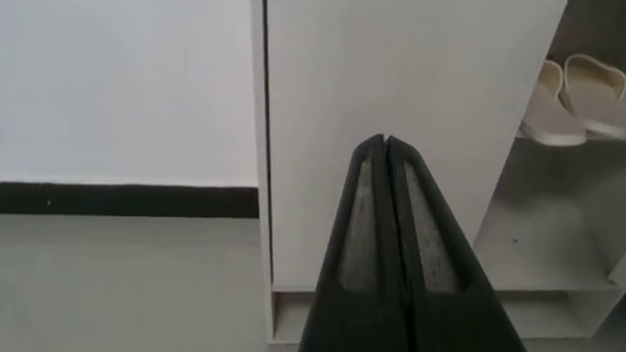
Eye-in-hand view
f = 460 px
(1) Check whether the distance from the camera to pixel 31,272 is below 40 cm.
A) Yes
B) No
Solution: B)
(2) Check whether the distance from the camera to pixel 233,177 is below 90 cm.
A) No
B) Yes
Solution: B)
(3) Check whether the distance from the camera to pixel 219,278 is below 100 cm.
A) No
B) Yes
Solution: B)
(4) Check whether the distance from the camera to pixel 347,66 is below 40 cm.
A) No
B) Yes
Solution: B)
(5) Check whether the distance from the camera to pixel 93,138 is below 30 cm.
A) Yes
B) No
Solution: B)
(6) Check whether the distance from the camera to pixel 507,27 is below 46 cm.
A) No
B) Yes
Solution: B)
